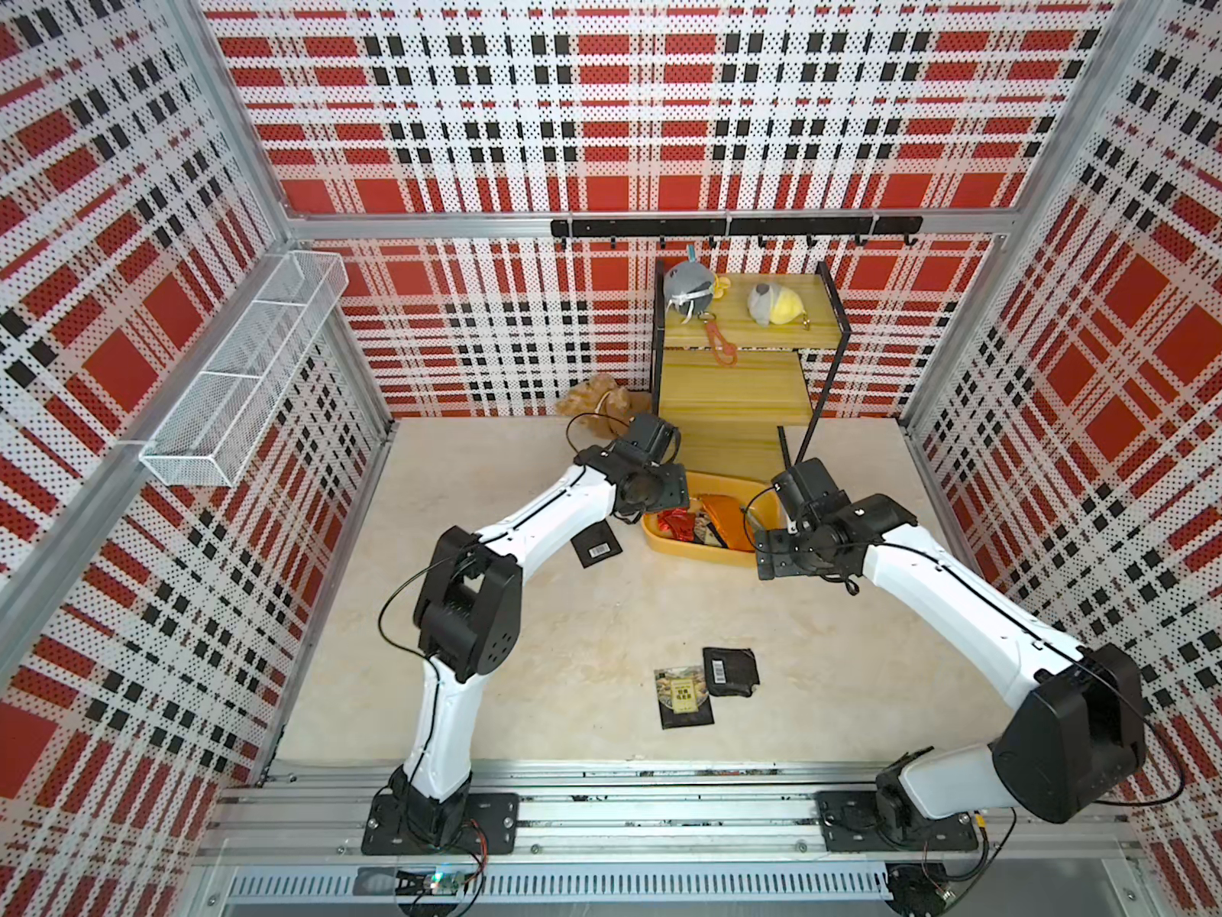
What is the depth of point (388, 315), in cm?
108.0
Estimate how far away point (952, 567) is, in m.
0.52
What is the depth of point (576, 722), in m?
0.84
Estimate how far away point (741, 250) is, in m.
0.99
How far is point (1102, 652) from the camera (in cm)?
43.7
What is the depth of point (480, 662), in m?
0.54
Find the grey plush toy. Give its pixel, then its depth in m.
(688, 284), 0.870 m
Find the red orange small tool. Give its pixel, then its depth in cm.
(725, 352), 86.2 cm
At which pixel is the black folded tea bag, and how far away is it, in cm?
(729, 671), 88.5 cm
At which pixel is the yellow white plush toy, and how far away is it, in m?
(769, 304), 0.866 m
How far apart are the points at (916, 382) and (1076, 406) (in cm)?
39.2
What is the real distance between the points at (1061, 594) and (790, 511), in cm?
52.3
